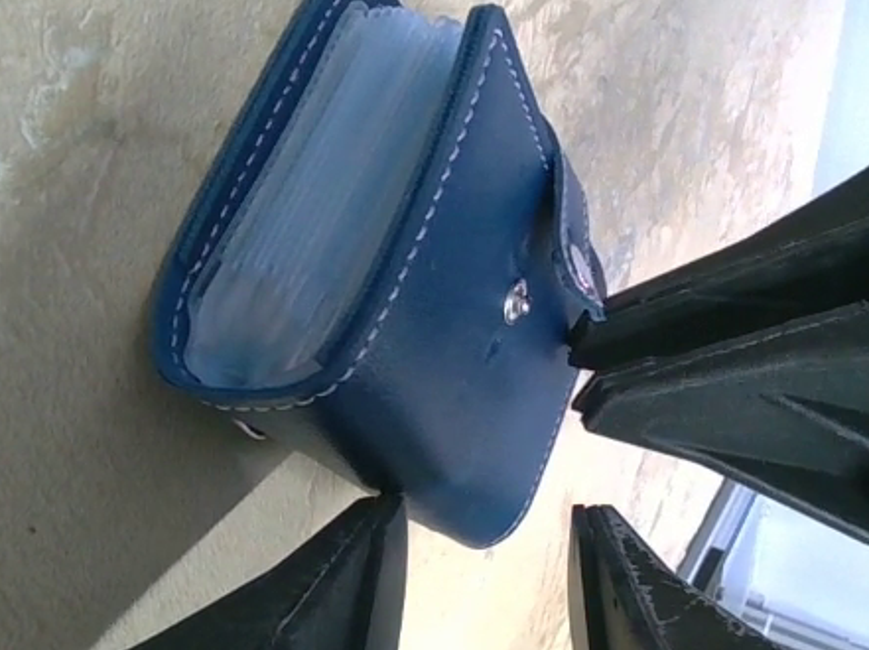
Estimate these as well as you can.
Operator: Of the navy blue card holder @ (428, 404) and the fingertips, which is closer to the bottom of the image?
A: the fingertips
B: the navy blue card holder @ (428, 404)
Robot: A
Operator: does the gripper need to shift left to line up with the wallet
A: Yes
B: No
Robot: A
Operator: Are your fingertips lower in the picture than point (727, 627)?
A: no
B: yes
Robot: A
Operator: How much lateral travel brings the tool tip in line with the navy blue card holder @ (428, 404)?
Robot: 10 millimetres to the left.
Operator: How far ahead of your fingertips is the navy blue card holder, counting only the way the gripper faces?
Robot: 11 millimetres.
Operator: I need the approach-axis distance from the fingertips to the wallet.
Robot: 11 millimetres.
